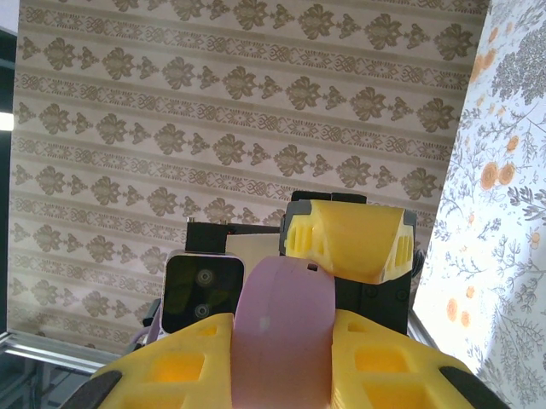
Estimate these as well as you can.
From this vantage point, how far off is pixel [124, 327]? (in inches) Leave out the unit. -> 32.1
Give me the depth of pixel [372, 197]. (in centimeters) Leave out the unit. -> 70.8
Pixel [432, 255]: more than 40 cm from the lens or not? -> Yes.
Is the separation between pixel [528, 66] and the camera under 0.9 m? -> Yes.
